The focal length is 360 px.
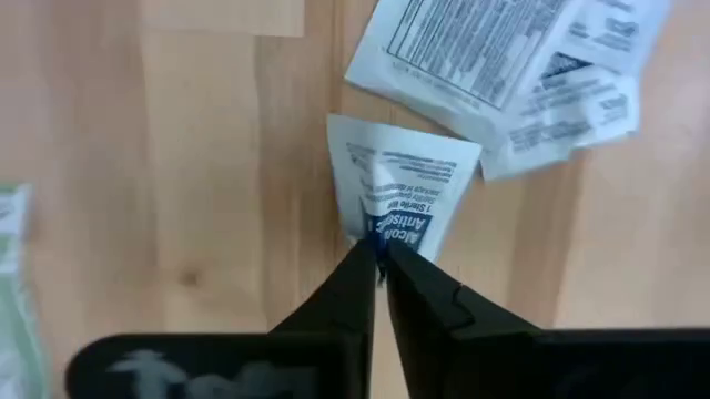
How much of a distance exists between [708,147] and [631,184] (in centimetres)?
2.6

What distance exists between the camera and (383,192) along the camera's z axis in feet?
0.366

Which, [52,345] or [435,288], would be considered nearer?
[435,288]

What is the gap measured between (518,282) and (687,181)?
6.5cm

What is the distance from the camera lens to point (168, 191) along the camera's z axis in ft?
0.376

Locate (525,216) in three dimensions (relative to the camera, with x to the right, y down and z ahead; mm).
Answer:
(58, 6, 121)

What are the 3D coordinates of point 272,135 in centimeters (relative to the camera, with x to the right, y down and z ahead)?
(-2.4, -1.9, 11.2)

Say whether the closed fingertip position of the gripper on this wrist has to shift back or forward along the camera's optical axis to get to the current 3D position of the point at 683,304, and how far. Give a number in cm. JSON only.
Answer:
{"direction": "forward", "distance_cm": 2.1}

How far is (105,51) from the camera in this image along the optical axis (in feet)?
0.344

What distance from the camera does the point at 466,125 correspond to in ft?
0.365

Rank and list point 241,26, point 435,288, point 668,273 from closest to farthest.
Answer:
point 435,288 < point 241,26 < point 668,273

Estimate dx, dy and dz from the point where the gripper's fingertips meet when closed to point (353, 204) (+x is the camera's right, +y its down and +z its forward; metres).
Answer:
(-0.010, -0.017, 0.006)

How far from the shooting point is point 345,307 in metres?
0.066

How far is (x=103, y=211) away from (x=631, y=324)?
188mm

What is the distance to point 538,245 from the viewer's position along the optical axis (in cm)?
12.3

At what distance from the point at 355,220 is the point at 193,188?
0.052 meters

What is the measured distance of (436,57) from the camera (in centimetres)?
10.6

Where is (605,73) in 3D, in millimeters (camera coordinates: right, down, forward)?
(77, -38, 109)

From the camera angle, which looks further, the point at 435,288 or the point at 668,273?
the point at 668,273

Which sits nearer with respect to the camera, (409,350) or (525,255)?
(409,350)

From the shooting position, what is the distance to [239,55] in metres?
0.106

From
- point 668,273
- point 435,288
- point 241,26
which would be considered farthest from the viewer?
point 668,273

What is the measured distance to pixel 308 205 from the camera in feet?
0.385

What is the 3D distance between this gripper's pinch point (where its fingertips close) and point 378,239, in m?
0.007

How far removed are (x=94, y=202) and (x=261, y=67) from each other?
0.068m

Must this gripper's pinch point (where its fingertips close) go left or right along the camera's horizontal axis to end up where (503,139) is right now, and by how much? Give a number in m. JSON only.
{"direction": "right", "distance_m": 0.037}

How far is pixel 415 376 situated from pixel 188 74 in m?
0.102
